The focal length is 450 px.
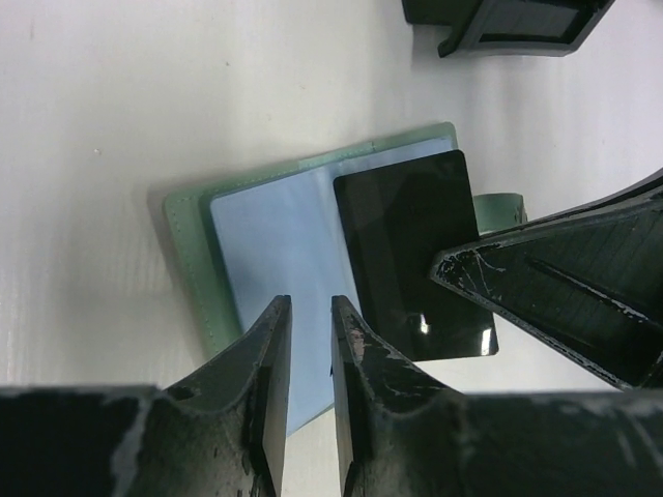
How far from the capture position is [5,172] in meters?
0.126

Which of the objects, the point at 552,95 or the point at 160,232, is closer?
the point at 160,232

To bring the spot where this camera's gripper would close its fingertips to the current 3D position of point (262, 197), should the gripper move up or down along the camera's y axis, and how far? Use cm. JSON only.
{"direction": "up", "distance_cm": 3.9}

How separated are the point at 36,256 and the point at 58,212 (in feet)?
0.047

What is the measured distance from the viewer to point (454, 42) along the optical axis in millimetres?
200

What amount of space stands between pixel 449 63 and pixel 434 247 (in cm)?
11.8

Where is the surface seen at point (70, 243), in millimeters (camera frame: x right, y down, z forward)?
(-81, -1, 135)

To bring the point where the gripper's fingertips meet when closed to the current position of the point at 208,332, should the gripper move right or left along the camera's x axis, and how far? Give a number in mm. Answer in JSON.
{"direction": "left", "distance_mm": 38}

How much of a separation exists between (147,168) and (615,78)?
0.383 m

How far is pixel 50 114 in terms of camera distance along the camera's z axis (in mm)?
133

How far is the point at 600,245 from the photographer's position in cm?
15.6

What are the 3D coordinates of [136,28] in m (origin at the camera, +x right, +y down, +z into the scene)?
(-0.066, -0.074, 0.148)

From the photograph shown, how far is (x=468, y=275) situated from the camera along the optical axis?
0.174m

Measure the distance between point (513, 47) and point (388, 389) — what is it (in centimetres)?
21.3

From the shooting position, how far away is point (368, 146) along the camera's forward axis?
8.20 inches

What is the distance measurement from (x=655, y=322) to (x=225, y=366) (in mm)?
140

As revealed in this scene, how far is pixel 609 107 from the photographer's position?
0.361 metres

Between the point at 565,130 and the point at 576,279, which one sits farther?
the point at 565,130

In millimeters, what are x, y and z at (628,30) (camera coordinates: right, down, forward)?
(252, -185, 385)

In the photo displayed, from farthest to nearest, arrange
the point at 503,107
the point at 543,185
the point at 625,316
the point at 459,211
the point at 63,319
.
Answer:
the point at 543,185 > the point at 503,107 > the point at 459,211 > the point at 625,316 > the point at 63,319

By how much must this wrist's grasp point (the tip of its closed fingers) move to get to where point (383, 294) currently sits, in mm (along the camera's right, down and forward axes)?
(29, 0, 41)

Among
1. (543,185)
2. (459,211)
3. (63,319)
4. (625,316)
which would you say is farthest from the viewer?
(543,185)

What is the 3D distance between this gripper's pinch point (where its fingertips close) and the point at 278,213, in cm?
4.3

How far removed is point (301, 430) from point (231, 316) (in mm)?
59

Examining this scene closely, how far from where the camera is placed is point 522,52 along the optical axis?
237mm

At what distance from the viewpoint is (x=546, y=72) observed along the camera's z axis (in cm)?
30.5

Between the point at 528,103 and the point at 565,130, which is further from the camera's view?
the point at 565,130
